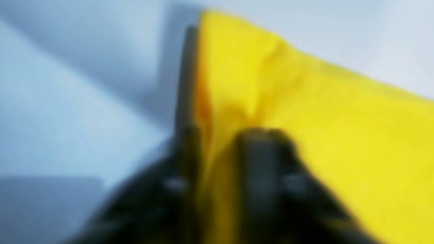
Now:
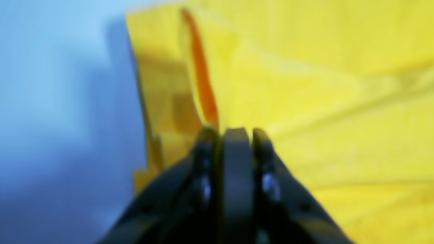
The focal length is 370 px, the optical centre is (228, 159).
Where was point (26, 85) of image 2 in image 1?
out of view
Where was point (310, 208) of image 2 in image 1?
on the gripper
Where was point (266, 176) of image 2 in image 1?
on the gripper
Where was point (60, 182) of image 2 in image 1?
out of view
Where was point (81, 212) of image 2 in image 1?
out of view
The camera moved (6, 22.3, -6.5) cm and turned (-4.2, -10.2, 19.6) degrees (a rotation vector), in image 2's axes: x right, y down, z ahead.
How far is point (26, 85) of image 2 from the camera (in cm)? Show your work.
In image 1: out of view, so can't triangulate
Estimated depth ≈ 20.9 cm
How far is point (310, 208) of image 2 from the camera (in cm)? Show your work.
In image 1: it moves with the camera, so can't triangulate
Estimated depth ≈ 8.8 cm
